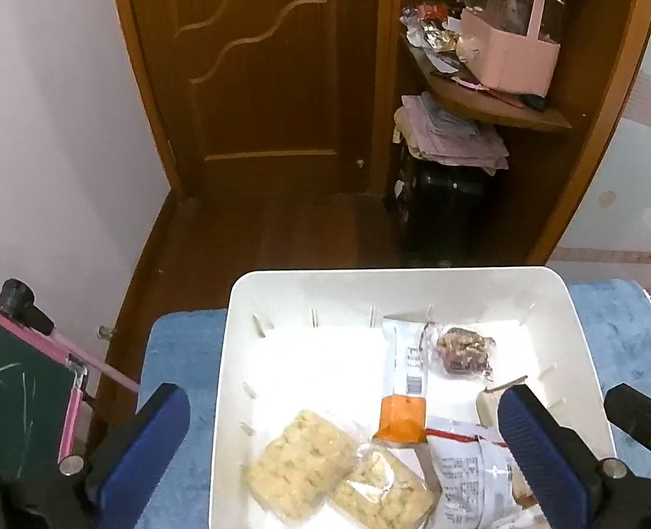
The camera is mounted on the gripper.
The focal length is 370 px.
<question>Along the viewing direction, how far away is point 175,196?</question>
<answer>150.5 centimeters</answer>
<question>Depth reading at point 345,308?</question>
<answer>35.2 centimeters</answer>
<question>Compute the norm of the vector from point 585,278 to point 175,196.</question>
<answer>159.9 centimeters</answer>
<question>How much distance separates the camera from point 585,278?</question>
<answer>93.0 centimeters</answer>
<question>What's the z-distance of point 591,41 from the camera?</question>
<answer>47.1 centimeters</answer>
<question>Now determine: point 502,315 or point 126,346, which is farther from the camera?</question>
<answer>point 126,346</answer>
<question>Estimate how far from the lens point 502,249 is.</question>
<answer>100.9 centimeters</answer>
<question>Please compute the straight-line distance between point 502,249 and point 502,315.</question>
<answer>73.7 centimeters</answer>
